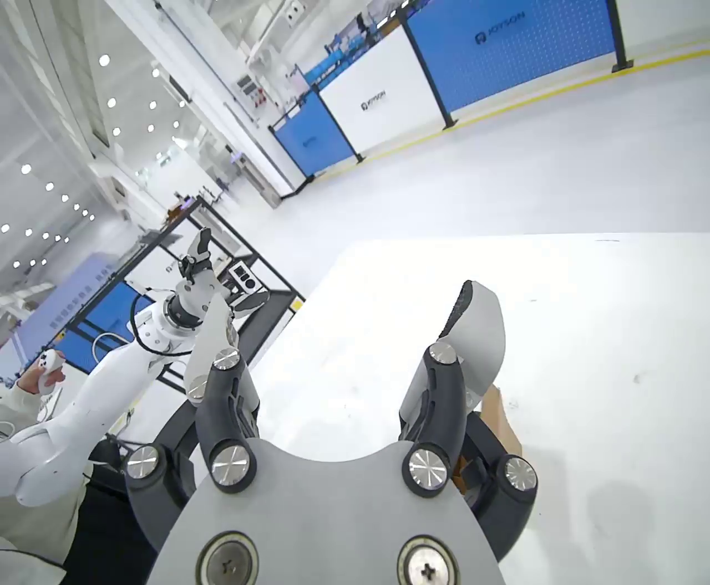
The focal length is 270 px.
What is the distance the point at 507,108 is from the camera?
2.453 meters

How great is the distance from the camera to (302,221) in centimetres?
372.1

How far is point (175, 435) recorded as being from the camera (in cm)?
8.0

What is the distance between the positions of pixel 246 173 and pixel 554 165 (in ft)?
13.603

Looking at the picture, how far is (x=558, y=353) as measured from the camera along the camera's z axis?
13.07 inches

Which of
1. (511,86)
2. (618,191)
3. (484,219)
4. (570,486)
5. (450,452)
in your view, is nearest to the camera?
(450,452)

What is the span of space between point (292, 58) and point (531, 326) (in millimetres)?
5019

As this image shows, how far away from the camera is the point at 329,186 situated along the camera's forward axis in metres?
4.094

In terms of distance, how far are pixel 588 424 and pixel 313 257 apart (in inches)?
99.36

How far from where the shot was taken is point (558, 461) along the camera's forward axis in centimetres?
26.3

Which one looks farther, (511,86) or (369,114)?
(369,114)

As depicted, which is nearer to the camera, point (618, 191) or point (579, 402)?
point (579, 402)

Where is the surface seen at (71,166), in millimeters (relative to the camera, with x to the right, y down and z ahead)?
(-4372, -1893, 4189)

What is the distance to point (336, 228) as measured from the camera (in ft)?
9.497

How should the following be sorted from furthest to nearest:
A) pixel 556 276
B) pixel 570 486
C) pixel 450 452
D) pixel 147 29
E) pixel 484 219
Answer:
pixel 147 29, pixel 484 219, pixel 556 276, pixel 570 486, pixel 450 452

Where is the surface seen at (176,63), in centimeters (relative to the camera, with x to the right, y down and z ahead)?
(-202.0, -272.5, 321.1)

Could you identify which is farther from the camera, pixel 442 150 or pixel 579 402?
pixel 442 150

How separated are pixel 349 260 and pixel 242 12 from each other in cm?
521.0

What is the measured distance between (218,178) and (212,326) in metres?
5.542

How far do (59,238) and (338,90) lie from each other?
5.302 metres

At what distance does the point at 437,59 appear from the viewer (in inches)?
96.62

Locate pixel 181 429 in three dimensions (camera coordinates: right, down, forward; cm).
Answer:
(-4.8, 4.5, 8.1)

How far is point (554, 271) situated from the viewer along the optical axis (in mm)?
411
